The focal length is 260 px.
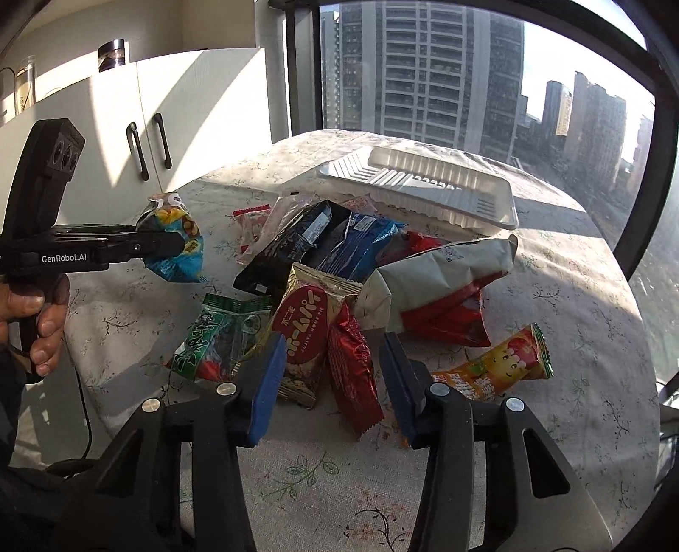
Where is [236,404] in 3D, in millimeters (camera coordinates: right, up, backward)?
(-30, -41, -71)

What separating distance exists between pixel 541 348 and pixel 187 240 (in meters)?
0.293

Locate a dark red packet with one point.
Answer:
[352, 374]

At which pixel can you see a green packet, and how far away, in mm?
(221, 335), 168 mm

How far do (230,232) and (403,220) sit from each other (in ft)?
0.711

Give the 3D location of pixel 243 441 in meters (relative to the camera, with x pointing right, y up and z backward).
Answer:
(-0.025, -0.049, -0.062)

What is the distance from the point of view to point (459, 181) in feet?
1.337

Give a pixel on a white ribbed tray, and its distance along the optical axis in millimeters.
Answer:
(424, 187), 398 millimeters

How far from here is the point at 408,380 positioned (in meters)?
0.081

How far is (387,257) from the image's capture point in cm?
21.0

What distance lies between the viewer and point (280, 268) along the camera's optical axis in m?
0.215

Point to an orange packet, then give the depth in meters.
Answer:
[494, 369], 0.134 meters

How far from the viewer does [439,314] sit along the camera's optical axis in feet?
0.547

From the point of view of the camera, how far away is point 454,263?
0.168 meters

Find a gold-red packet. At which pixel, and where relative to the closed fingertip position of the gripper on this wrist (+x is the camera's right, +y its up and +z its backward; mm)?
[304, 335], offset (-17, 1, -20)

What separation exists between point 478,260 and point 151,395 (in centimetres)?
27.0

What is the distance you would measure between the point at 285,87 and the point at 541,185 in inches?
31.30

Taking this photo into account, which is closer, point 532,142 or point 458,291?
point 458,291

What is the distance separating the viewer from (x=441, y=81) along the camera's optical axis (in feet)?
1.728

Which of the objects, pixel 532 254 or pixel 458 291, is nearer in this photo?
pixel 458 291

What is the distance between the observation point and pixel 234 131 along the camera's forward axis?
0.621 metres

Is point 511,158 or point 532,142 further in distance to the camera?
point 511,158
